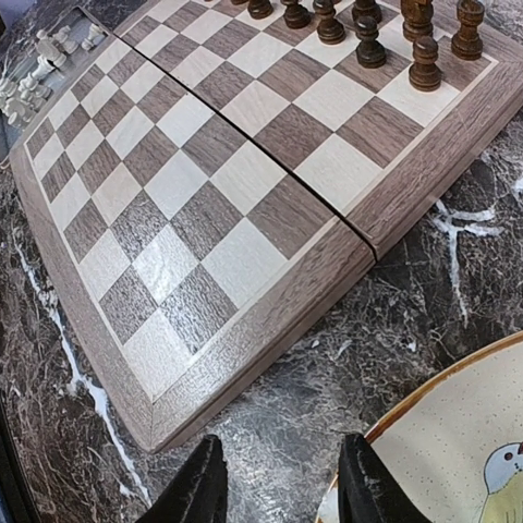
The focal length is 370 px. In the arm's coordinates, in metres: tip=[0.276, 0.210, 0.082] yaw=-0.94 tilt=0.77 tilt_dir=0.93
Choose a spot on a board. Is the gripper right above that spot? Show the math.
Board: at (379, 146)
Going straight down, the gripper lands at: (326, 417)
Gap right in the picture ~ 0.033 m
Gap up in the picture ~ 0.117 m
Picture right, in the arm's axes = (cos(yaw), sin(yaw)) = (cos(-0.94), sin(-0.94)) = (0.590, -0.808)
Picture up, in the arm's axes = (-sin(yaw), cos(yaw)) = (0.808, 0.590)
Move = gap right * picture right + gap up * picture up = 0.033 * (0.590, -0.808) + 0.117 * (0.808, 0.590) = (0.114, 0.042) m
Target = tip + move = (0.276, 0.210) + (0.114, 0.042) = (0.390, 0.252) m
Length of the move = sqrt(0.114**2 + 0.042**2) = 0.121 m
Lined up (within 0.02 m)? 0.121 >= 0.02, so no
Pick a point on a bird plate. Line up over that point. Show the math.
Bird plate: at (522, 435)
Going straight down, the gripper lands at: (326, 417)
Gap right in the picture ~ 0.088 m
Gap up in the picture ~ -0.012 m
Picture right, in the arm's axes = (cos(yaw), sin(yaw)) = (cos(-0.94), sin(-0.94)) = (0.590, -0.808)
Picture up, in the arm's axes = (-sin(yaw), cos(yaw)) = (0.808, 0.590)
Move = gap right * picture right + gap up * picture up = 0.088 * (0.590, -0.808) + (-0.012) * (0.808, 0.590) = (0.042, -0.078) m
Target = tip + move = (0.276, 0.210) + (0.042, -0.078) = (0.318, 0.132) m
Length of the move = sqrt(0.042**2 + (-0.078)**2) = 0.089 m
Already lined up (within 0.02 m)? 0.089 >= 0.02, so no
